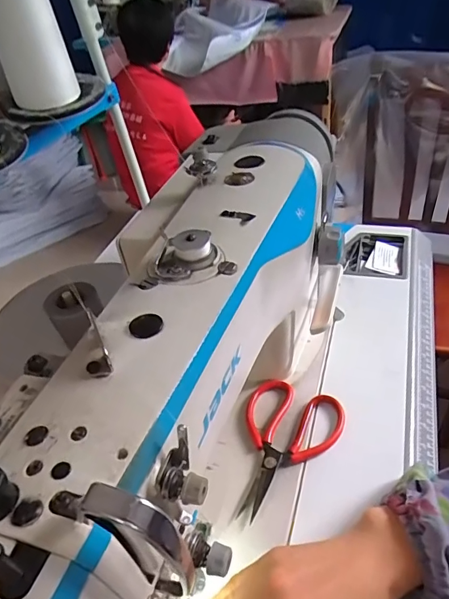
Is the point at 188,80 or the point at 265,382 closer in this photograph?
the point at 265,382

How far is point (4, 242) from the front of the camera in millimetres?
2183

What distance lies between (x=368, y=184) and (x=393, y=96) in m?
0.534

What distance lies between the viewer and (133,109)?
165.3 centimetres

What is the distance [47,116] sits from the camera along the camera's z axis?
51.6 centimetres

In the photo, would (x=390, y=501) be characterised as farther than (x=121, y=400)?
Yes

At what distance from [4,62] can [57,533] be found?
528 mm

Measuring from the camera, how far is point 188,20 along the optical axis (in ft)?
7.198

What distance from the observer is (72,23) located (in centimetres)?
56.3

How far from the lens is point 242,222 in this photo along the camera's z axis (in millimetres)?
343

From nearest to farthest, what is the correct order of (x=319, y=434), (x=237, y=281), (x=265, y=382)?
(x=237, y=281), (x=319, y=434), (x=265, y=382)

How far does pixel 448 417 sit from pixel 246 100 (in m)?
1.765

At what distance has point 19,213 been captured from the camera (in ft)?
6.931

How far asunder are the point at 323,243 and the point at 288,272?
0.110 metres

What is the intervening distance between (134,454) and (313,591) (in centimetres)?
18.8

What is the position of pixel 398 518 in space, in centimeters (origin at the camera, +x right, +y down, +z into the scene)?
(13.4, 16.8, 32.5)

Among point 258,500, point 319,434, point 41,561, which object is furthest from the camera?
point 319,434

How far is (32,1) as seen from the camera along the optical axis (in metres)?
0.490

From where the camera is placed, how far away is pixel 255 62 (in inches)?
80.56

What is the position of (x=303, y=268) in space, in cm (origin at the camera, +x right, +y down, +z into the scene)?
(10.0, -3.9, 55.6)

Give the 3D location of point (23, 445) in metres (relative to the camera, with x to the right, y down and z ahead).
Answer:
(-0.095, 0.069, 0.208)

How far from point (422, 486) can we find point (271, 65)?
2130 mm
